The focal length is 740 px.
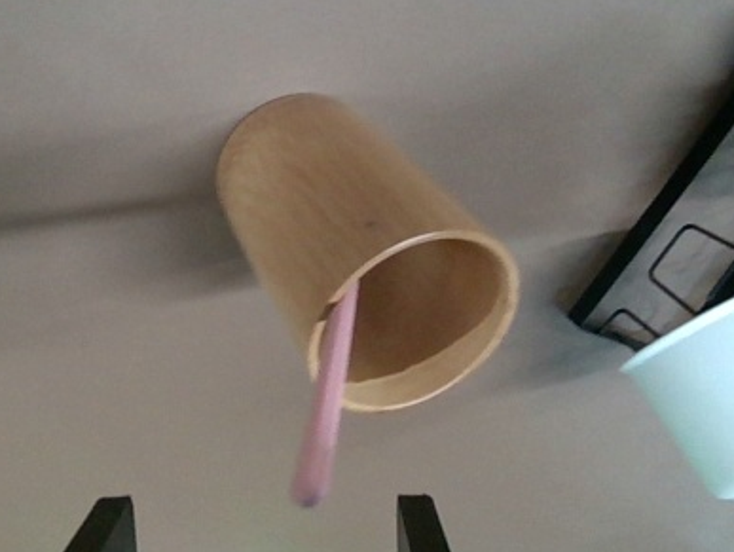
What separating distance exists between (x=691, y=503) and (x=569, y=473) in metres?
0.219

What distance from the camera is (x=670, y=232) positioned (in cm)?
49.1

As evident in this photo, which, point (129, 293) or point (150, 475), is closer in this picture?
point (129, 293)

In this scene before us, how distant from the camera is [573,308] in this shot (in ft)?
1.664

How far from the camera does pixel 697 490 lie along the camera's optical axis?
0.761 metres

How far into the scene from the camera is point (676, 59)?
1.378ft

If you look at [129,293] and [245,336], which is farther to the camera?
[245,336]

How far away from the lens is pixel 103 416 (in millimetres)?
390

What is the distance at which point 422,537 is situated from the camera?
13.8 cm

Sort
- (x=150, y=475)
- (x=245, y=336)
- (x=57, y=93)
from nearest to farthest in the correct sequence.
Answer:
(x=57, y=93), (x=245, y=336), (x=150, y=475)

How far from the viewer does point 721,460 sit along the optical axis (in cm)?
38.9

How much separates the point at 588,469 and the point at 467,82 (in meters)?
0.406

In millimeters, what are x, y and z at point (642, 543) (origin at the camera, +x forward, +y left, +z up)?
(781, -282, -276)

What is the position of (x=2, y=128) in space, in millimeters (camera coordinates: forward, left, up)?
(286, 148, 60)

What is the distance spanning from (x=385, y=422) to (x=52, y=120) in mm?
297

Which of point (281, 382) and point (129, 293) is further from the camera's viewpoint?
point (281, 382)

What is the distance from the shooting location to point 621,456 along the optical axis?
656 millimetres

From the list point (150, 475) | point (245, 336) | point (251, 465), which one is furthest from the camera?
point (251, 465)

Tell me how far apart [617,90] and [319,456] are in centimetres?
31.6

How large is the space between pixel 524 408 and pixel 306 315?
0.341 m

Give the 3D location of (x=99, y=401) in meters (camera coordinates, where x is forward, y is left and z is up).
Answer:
(0.383, 0.143, -0.067)

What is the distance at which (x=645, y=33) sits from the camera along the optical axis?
0.400 metres

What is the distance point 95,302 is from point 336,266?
15.8 cm
